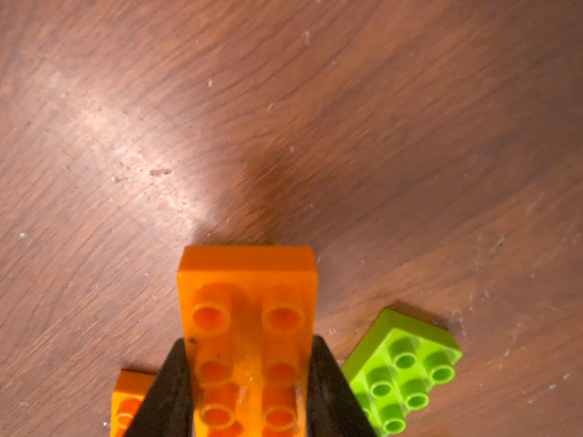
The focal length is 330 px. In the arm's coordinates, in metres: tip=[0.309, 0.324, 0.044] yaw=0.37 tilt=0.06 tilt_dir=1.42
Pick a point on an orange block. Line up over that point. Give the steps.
Orange block: at (247, 291)
Where the gripper would land: (256, 358)
Offset right in the image: about -0.003 m
Offset up in the image: about 0.028 m
Image right, in the arm's axes = (cos(yaw), sin(yaw)) = (cos(0.37), sin(0.37)) = (0.932, 0.362)
Image up, in the arm's axes = (-sin(yaw), cos(yaw)) = (-0.362, 0.932)
Move = offset right * image right + offset up * image up = -0.003 * (0.932, 0.362) + 0.028 * (-0.362, 0.932) = (-0.013, 0.025) m
Target = tip + move = (0.309, 0.324) + (-0.013, 0.025) = (0.296, 0.349) m
Distance to move = sqrt((-0.013)^2 + 0.025^2) = 0.028 m
Already lined up (within 0.02 m)? 0.028 >= 0.02, so no
